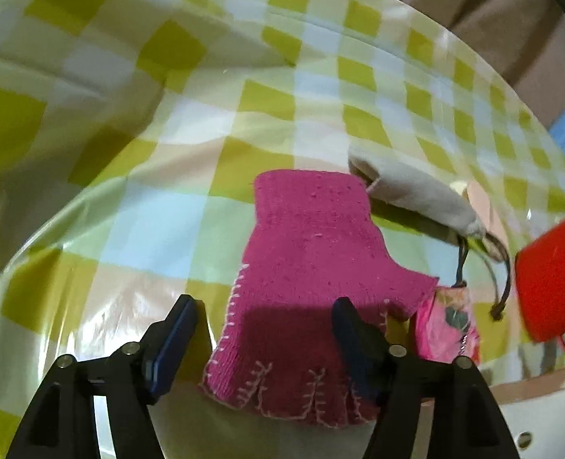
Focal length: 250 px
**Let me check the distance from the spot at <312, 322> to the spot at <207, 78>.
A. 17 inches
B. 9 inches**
B

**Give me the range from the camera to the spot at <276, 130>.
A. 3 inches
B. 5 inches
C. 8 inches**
C

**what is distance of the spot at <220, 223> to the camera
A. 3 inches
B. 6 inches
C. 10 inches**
B

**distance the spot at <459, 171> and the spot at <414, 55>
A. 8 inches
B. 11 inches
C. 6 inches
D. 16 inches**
A

